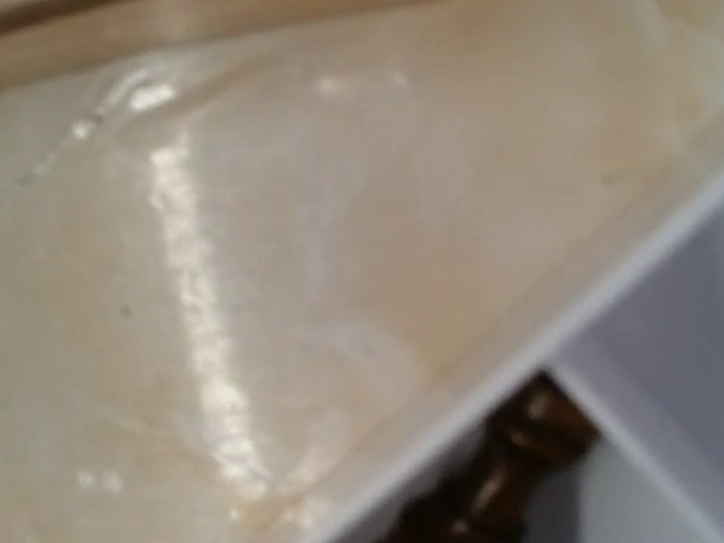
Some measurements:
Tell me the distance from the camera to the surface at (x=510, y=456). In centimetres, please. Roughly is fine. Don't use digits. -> Nine centimetres
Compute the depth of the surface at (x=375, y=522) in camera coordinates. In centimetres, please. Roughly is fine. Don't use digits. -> Ten centimetres
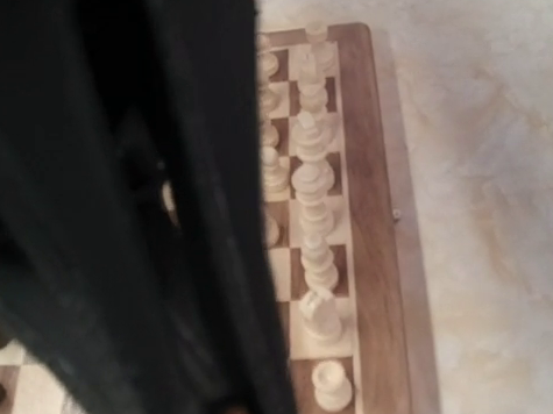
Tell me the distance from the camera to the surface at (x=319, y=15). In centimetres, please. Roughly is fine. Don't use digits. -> Forty-five centimetres
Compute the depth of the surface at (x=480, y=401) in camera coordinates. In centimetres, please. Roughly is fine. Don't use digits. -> Twenty-eight centimetres
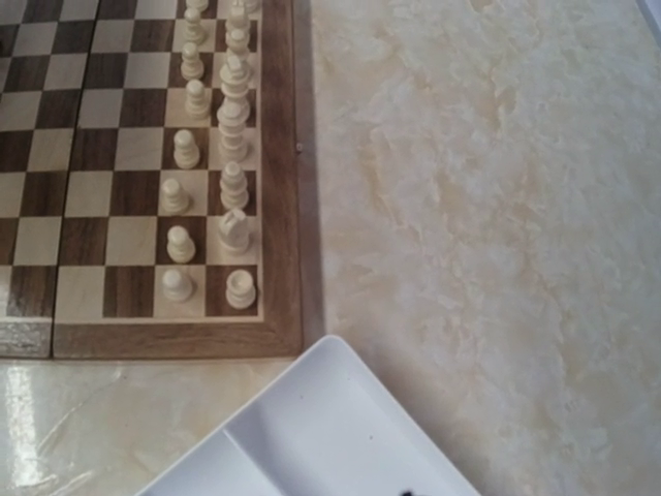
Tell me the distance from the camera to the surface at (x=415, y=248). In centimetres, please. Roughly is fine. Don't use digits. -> Thirty-five centimetres
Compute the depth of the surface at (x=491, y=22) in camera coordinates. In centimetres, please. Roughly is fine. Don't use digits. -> Forty-three centimetres
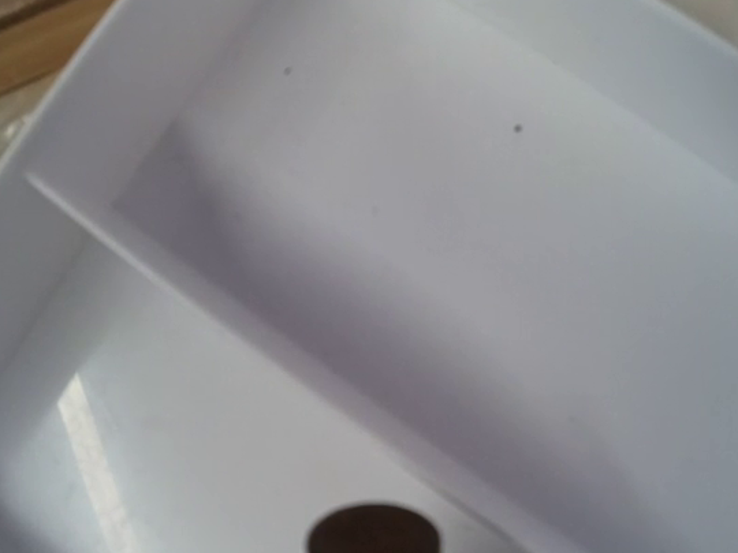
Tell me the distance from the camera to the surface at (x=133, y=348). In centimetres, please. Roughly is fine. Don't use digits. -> Fourteen centimetres
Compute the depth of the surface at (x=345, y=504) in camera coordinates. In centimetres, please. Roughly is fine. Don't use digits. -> Thirteen centimetres
